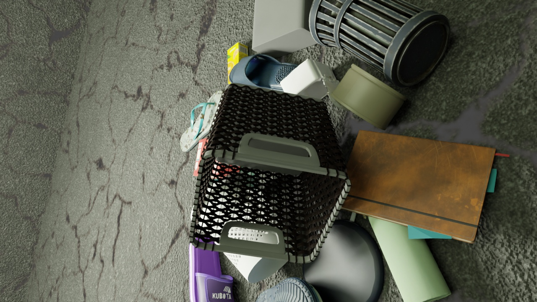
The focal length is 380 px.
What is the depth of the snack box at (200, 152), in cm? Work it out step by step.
Endpoints: (193, 170), (239, 170)
Real size ≈ 12.8 cm
Size in pixels = 239 − 193 = 46 px
Distance from the camera = focal length × real size / size in pixels = 380 × 12.8 / 46 = 105.7 cm
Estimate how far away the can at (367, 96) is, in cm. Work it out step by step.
Endpoints: (340, 81), (394, 115)
Real size ≈ 12.6 cm
Size in pixels = √((394 − 340)² + (115 − 81)²) = 64 px
Distance from the camera = focal length × real size / size in pixels = 380 × 12.6 / 64 = 74.8 cm
